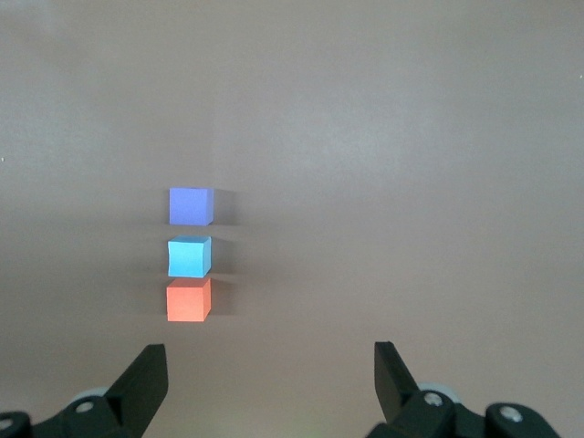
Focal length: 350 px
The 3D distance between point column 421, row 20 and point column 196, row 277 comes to 59.9 centimetres.
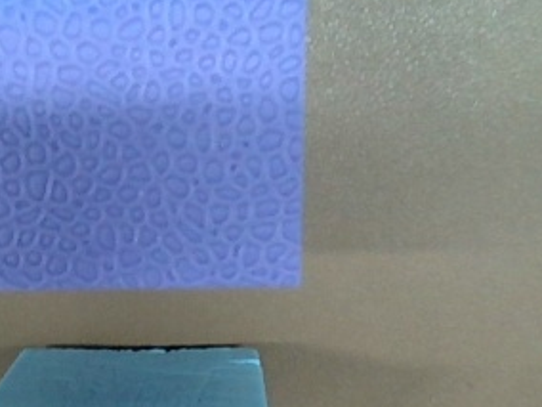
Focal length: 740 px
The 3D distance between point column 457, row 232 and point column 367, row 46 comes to 4.9 centimetres.
